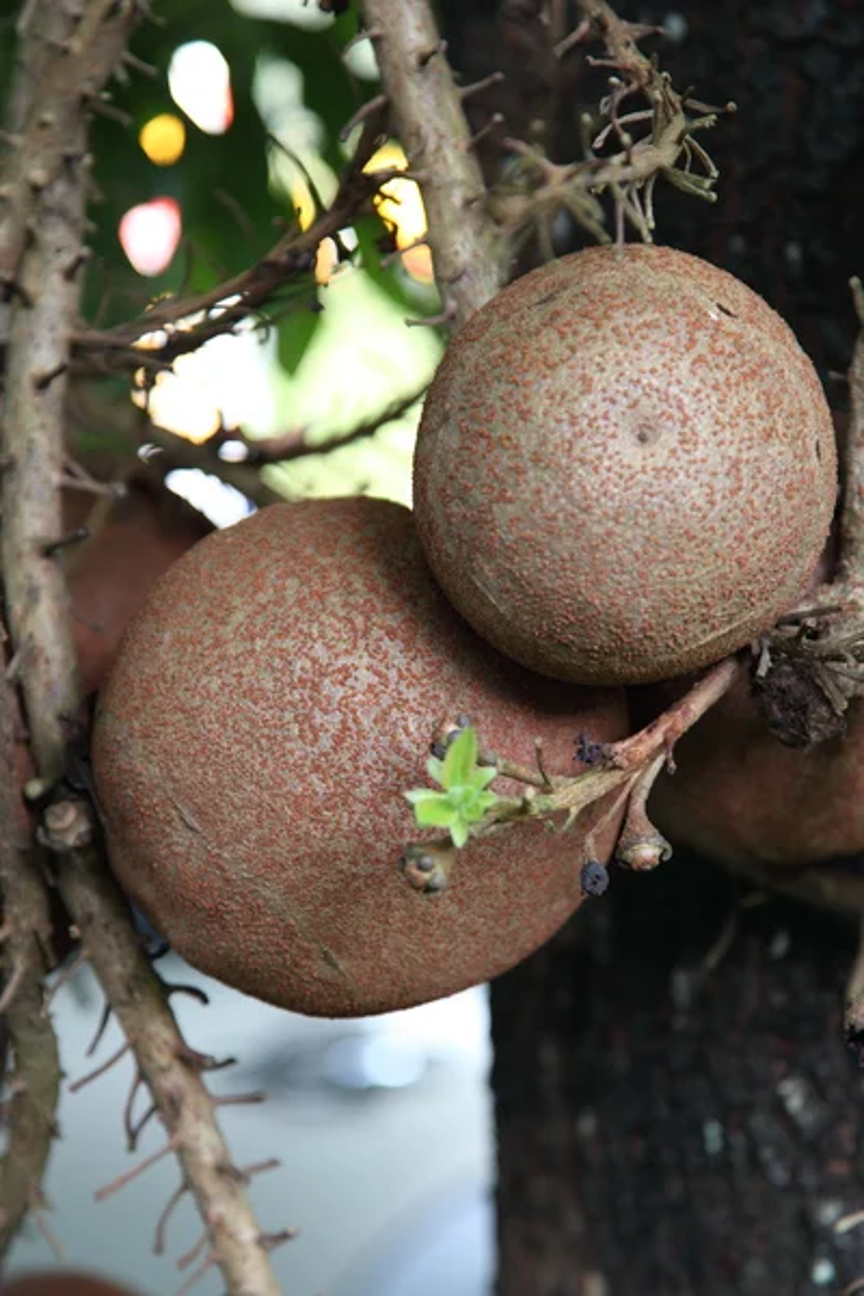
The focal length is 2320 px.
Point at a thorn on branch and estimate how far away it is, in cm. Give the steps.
Location: (135, 1171)
Edge pixels: (93, 1199), (176, 1143)
Span in the image = √((176 - 93)² + (1199 - 1143)²) = 100 px
Real span ≈ 3.8 cm
Distance = focal length × real span / span in the image = 2320 × 3.8 / 100 = 88.2 cm
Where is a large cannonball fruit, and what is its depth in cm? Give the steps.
Location: (322, 767)
Edge pixels: (210, 538), (435, 996)
Span in the image = √((435 - 210)² + (996 - 538)²) = 510 px
Real span ≈ 18.6 cm
Distance = focal length × real span / span in the image = 2320 × 18.6 / 510 = 84.6 cm
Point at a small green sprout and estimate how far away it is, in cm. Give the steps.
Location: (456, 789)
Edge pixels: (443, 826), (474, 731)
Span in the image = √((474 - 443)² + (826 - 731)²) = 100 px
Real span ≈ 3.1 cm
Distance = focal length × real span / span in the image = 2320 × 3.1 / 100 = 71.9 cm
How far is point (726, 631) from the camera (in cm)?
80.6
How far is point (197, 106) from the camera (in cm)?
130.5
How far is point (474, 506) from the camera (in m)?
0.794
